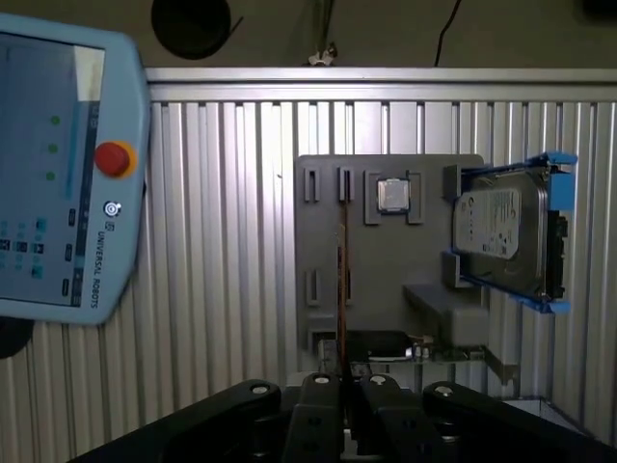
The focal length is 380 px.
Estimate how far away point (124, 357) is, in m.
0.422
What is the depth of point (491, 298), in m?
0.436
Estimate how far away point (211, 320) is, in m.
0.425
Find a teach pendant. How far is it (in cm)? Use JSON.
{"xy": [59, 194], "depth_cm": 37.9}
